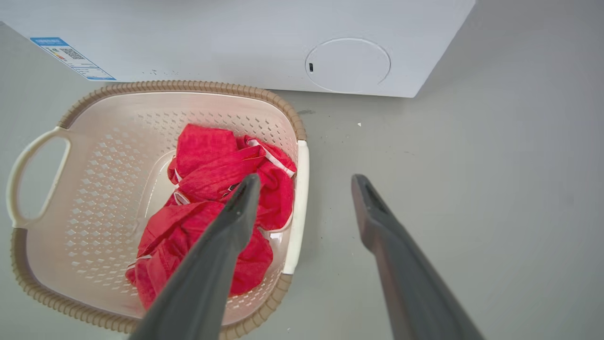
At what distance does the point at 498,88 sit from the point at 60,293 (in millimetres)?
647

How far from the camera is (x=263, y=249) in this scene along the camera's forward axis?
0.31 metres

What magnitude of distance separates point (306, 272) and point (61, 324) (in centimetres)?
37.9

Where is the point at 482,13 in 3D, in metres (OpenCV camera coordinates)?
(0.350, -0.295, 0.428)

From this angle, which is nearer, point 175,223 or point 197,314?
point 197,314

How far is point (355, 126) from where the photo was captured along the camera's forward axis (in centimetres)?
39.4

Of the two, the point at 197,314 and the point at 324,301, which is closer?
the point at 197,314

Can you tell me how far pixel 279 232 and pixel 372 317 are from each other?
6.68 inches

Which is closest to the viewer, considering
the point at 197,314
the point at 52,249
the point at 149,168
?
the point at 197,314

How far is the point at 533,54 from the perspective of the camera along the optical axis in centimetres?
39.3

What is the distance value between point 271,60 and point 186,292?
33.8cm

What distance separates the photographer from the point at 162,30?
1.011ft

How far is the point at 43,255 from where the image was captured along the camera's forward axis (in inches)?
9.90

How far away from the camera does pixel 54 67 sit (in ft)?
1.74

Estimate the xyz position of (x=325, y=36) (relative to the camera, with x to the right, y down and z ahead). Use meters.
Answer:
(0.031, -0.164, 0.288)

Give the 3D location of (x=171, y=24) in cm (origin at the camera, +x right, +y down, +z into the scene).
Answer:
(-16.8, -18.7, 29.8)

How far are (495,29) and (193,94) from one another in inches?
21.11

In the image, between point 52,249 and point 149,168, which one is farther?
point 149,168

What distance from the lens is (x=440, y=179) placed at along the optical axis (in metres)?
0.35

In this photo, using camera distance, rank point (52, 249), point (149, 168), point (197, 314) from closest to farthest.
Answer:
1. point (197, 314)
2. point (52, 249)
3. point (149, 168)

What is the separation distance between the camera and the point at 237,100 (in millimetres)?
275

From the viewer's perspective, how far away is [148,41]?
13.10 inches

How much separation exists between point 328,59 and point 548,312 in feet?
1.48
